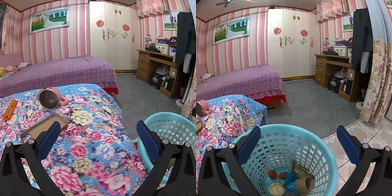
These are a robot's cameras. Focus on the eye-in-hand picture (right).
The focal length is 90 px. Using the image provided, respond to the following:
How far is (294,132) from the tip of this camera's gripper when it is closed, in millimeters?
125

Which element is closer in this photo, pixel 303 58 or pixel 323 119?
pixel 323 119

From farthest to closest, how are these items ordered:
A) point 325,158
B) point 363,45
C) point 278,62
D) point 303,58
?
point 303,58
point 278,62
point 363,45
point 325,158

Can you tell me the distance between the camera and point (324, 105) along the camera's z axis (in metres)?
1.307

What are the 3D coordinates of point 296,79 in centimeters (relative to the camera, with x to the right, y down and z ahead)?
(7.4, -52.9, 265.6)

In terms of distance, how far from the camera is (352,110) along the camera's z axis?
1141mm

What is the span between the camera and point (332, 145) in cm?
68.7

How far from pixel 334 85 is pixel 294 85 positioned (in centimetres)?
92.0

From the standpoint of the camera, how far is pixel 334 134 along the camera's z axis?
793 mm

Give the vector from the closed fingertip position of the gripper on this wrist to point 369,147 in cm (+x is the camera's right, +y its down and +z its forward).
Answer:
(5.8, 0.5, -7.7)

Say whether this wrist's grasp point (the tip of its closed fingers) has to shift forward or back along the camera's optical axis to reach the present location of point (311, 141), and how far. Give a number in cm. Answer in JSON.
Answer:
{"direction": "forward", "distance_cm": 8.0}

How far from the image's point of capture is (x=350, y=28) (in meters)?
1.336

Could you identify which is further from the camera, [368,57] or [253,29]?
[253,29]

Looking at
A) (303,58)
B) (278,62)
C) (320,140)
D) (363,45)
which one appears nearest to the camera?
(320,140)

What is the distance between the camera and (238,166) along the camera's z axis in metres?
0.041

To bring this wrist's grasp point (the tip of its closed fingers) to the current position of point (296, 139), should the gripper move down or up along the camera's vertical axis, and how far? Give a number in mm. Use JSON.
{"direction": "down", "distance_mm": 79}

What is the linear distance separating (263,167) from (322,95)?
4.970 ft

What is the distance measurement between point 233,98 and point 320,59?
1936mm

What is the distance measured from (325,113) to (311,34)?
235.4 centimetres

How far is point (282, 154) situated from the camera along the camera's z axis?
28.2cm

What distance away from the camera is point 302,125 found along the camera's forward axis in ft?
3.135

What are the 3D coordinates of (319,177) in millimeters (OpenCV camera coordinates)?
(64, 208, 171)

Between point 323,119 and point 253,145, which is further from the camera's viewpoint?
point 323,119

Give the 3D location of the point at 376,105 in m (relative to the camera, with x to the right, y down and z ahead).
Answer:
(0.877, 0.078, 0.704)

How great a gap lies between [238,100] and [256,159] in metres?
0.302

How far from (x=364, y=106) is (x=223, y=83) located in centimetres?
166.8

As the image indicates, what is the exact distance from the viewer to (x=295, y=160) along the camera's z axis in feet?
0.920
